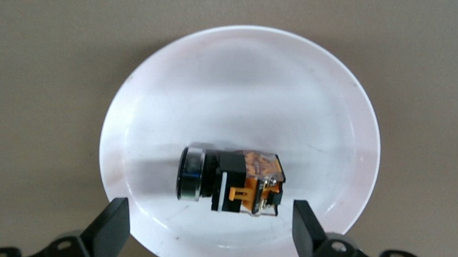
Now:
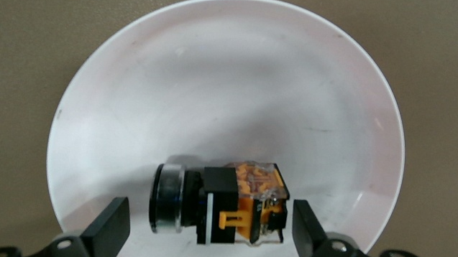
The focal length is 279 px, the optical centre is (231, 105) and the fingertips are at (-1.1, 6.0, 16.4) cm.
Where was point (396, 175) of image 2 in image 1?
[362, 201]
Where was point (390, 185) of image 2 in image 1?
[355, 207]
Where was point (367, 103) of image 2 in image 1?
[358, 141]
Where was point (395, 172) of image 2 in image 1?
[363, 198]
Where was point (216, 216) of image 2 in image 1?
[228, 190]
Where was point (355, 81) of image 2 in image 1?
[355, 121]
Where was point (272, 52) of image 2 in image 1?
[301, 79]
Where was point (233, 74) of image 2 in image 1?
[265, 86]
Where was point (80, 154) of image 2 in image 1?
[128, 118]
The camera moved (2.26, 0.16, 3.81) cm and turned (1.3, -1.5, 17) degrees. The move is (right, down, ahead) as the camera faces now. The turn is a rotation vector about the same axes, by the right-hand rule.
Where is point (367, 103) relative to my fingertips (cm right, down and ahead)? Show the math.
Same point in image 1: (358, 141)
Lens distortion: small
Without the rotation = (358, 141) rotated by (-1.3, 1.5, -17) degrees = (373, 107)
Disparity in x = 373 - 367 = 6 px, too small to triangulate
Estimated depth ≈ 14.9 cm
Right of the camera = (x - centre x) * depth / focal length = (367 - 231) * 14.9 / 279 = 7.3 cm
Down from the camera = (y - centre y) * depth / focal length = (103 - 105) * 14.9 / 279 = -0.1 cm
Offset = (right, down, depth) - fingertips = (7.3, -0.1, 14.9) - (-1.1, 6.0, 16.4) = (8.4, -6.1, -1.5) cm
Would closing now pinch that exact spot? no
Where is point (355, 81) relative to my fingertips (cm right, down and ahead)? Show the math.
Same point in image 1: (355, 121)
Lens distortion: small
Without the rotation = (355, 121) rotated by (-1.3, 1.5, -17) degrees = (364, 89)
Disparity in x = 364 - 355 = 9 px, too small to triangulate
Estimated depth ≈ 14.5 cm
Right of the camera = (x - centre x) * depth / focal length = (355 - 231) * 14.5 / 279 = 6.4 cm
Down from the camera = (y - centre y) * depth / focal length = (81 - 105) * 14.5 / 279 = -1.2 cm
Offset = (right, down, depth) - fingertips = (6.4, -1.2, 14.5) - (-1.1, 6.0, 16.4) = (7.5, -7.2, -1.9) cm
Would closing now pinch that exact spot? no
